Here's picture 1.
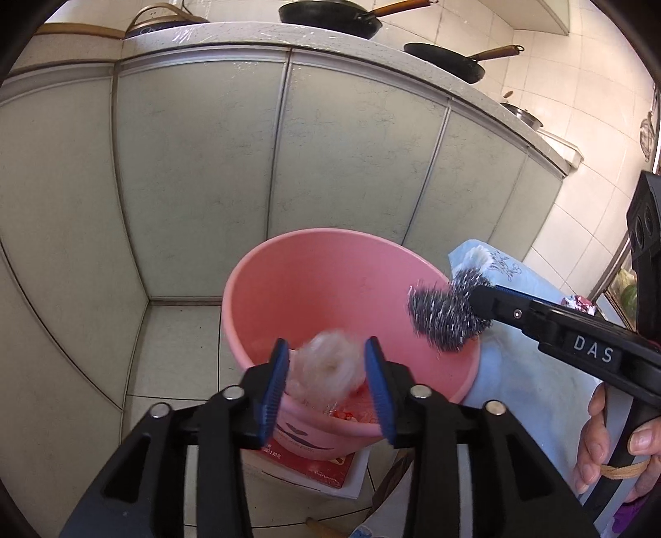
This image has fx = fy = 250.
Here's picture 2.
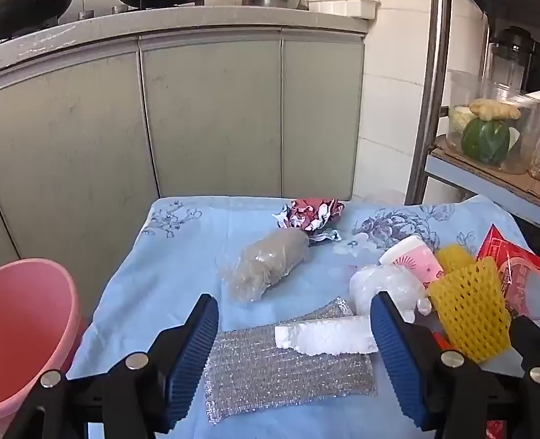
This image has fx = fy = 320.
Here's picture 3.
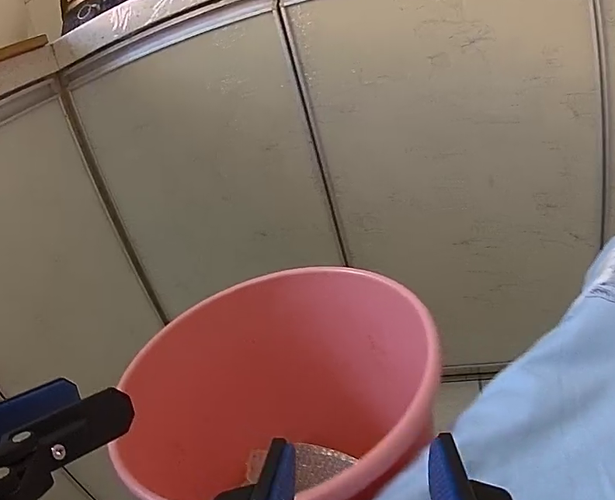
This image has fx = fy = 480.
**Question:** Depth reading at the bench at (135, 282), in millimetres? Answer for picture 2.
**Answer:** 303 mm.

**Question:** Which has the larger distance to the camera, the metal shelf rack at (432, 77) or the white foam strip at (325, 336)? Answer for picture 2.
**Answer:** The metal shelf rack.

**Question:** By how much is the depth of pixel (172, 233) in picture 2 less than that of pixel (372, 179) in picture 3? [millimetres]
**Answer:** 301 mm.

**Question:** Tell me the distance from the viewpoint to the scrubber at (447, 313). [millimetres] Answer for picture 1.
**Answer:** 153 mm.

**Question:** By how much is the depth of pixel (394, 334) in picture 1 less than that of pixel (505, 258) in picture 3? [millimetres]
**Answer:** 353 mm.

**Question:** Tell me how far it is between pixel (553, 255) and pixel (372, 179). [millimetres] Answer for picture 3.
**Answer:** 295 mm.

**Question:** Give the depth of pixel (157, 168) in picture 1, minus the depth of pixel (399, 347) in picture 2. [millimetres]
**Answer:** 343 mm.

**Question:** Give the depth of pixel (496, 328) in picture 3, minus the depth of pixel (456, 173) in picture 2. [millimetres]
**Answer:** 238 mm.

